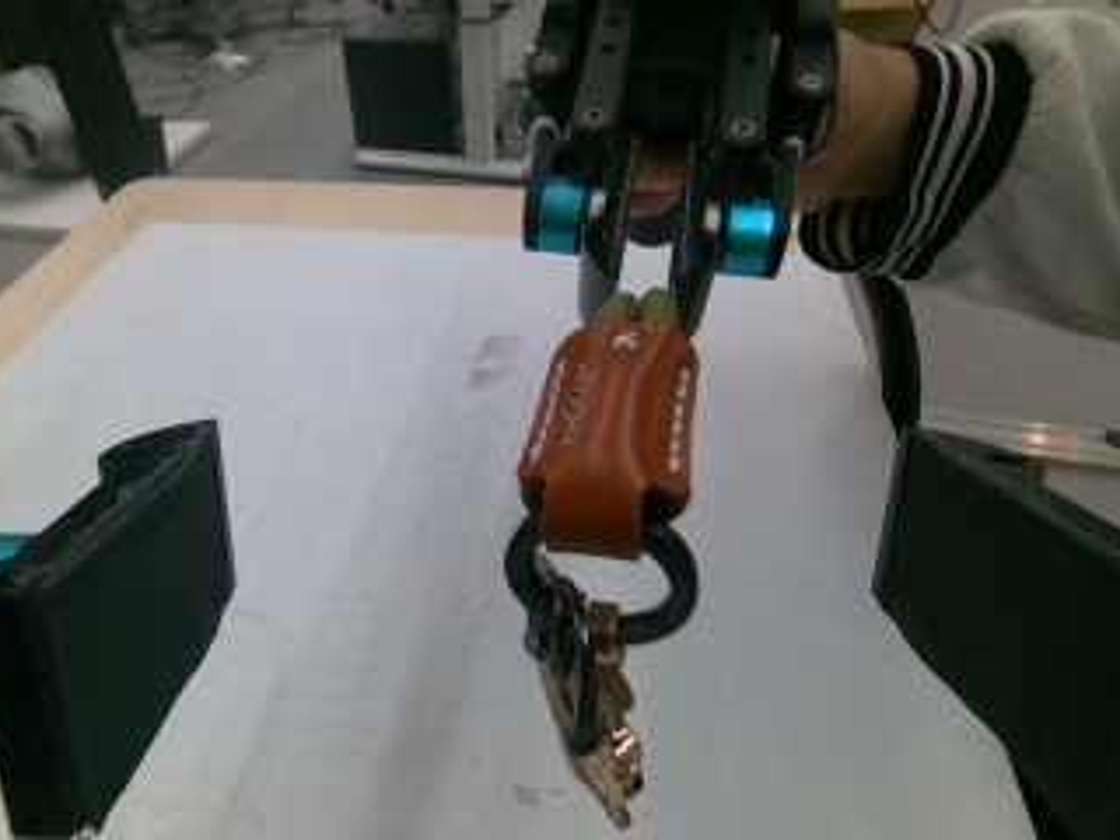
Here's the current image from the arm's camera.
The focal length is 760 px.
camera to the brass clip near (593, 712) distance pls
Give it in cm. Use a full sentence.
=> The camera sees the brass clip near (593, 712) at a depth of 10.7 centimeters.
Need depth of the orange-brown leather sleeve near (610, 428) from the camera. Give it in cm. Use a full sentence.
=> Relative to the camera, the orange-brown leather sleeve near (610, 428) sits at a depth of 10.2 centimeters.
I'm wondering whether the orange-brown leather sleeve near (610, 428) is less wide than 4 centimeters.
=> Yes.
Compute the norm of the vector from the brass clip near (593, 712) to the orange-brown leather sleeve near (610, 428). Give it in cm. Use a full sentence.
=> The estimated distance from the orange-brown leather sleeve near (610, 428) to the brass clip near (593, 712) is 4.0 centimeters.
